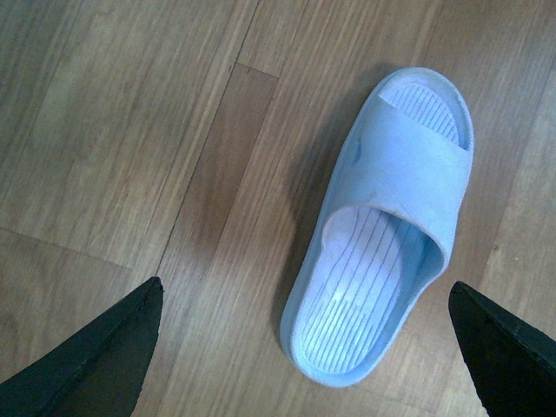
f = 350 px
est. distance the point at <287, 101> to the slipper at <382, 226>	0.121m
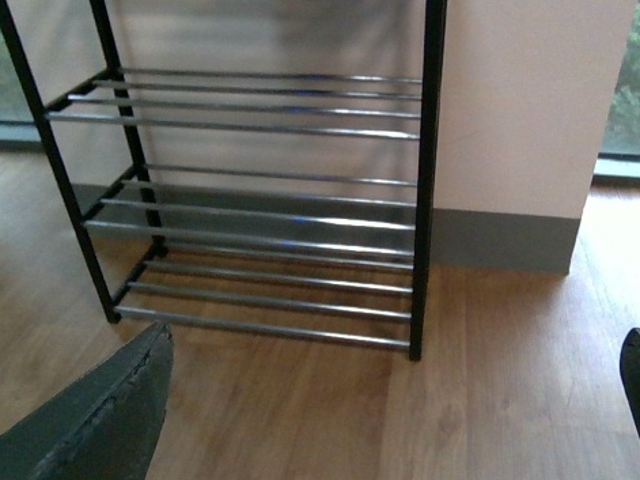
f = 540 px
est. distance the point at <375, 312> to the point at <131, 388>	0.780m
